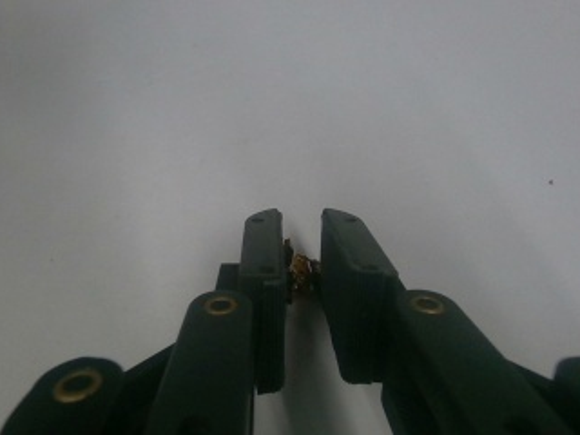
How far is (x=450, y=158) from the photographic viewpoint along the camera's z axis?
0.138 m

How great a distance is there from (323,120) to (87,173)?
0.273 feet

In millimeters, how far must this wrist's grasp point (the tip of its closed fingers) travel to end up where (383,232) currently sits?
30

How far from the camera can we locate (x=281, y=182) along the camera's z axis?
129 millimetres

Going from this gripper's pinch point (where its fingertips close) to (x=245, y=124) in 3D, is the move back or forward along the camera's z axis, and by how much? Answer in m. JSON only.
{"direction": "forward", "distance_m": 0.027}

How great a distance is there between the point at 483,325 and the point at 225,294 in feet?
0.257

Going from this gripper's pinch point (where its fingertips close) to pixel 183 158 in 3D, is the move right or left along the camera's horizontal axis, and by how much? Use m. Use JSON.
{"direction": "left", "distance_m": 0.036}

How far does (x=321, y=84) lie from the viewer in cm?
15.1

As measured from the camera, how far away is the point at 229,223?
0.395 feet

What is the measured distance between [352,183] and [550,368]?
0.073 m

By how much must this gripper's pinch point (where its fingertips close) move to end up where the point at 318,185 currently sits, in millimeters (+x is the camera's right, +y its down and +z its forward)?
(9, -17, 16)

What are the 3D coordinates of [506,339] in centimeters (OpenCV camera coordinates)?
(5.8, 3.3, 11.0)

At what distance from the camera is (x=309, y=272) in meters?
0.096

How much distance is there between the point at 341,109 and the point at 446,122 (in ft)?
0.124

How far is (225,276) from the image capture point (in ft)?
0.267

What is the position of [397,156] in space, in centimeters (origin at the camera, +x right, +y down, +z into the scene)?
(3.6, -2.1, 13.7)

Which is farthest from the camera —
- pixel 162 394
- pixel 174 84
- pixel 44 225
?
pixel 174 84

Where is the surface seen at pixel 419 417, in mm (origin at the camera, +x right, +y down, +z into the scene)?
(20, 32, 64)

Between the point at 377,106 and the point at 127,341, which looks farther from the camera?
the point at 377,106

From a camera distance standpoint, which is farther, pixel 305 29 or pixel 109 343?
pixel 305 29

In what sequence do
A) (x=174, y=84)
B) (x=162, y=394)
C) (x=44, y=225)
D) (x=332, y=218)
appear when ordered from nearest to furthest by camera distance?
1. (x=162, y=394)
2. (x=332, y=218)
3. (x=44, y=225)
4. (x=174, y=84)

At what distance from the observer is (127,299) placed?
0.107 m

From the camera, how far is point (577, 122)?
5.89 inches

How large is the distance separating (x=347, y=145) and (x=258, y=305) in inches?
3.25

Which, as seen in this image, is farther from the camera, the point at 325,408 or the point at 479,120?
the point at 479,120

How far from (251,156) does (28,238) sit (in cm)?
7.4

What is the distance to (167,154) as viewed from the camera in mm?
131
